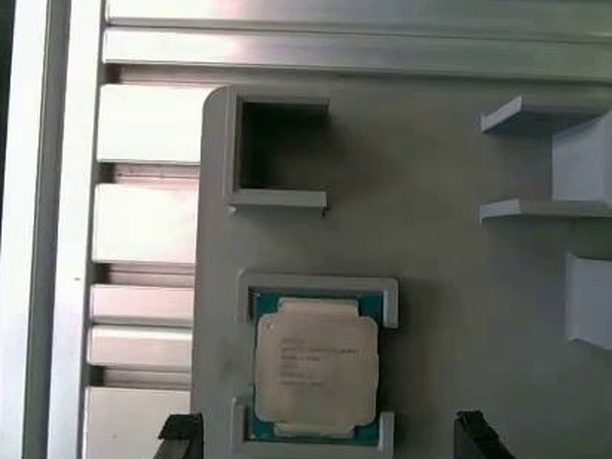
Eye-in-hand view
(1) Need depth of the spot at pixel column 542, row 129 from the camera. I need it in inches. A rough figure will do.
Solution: Estimated at 8 inches.
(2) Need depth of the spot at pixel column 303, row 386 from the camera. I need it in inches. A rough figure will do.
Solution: Estimated at 8 inches.
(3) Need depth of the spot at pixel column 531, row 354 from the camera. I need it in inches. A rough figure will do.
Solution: Estimated at 9 inches.
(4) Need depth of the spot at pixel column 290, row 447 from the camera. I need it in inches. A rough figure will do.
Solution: Estimated at 8 inches.
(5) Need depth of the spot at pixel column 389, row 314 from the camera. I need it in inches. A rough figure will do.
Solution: Estimated at 8 inches.
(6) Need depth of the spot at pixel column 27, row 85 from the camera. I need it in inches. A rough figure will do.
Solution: Estimated at 9 inches.
